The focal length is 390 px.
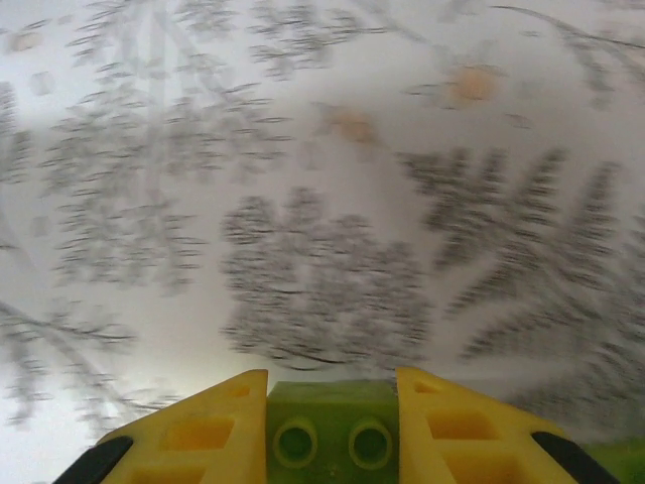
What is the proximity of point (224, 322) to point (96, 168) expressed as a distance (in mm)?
62

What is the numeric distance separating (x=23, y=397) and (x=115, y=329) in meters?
0.029

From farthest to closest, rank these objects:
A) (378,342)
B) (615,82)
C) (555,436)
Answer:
(615,82) > (378,342) > (555,436)

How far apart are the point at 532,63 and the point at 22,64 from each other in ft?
0.557

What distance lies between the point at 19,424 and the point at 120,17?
12.8cm

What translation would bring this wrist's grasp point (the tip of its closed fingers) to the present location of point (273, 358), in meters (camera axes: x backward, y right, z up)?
(-0.018, -0.016, 0.002)

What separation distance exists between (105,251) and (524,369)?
128mm

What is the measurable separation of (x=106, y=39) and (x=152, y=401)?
0.116 m

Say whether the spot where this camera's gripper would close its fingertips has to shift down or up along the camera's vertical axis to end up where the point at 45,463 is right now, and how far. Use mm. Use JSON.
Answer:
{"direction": "down", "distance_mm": 23}

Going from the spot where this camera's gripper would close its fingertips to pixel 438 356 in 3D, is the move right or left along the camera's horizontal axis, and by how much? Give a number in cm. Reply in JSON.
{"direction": "right", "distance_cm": 3.2}

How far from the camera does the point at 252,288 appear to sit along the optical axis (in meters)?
0.115

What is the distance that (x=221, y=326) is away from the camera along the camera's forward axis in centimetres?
11.3

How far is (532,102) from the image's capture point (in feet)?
0.430

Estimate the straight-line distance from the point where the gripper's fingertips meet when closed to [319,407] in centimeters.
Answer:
1.7

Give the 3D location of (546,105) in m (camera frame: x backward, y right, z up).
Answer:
(-0.131, 0.075, 0.046)

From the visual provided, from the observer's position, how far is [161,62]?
0.128 m

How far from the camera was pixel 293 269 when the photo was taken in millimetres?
117

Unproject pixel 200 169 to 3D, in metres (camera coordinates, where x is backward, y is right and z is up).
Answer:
(-0.122, -0.039, 0.022)

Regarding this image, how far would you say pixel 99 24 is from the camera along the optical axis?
0.130m

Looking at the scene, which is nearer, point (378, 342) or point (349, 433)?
point (349, 433)

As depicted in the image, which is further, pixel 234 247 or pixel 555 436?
pixel 234 247

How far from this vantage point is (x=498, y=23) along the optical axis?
13.7 centimetres

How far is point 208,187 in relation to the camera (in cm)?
12.1

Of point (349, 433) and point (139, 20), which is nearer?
point (349, 433)

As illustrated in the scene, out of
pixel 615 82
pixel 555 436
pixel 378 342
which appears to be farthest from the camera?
pixel 615 82

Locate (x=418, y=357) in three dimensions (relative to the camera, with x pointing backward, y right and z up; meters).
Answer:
(-0.114, 0.027, -0.033)

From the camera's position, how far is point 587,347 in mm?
116
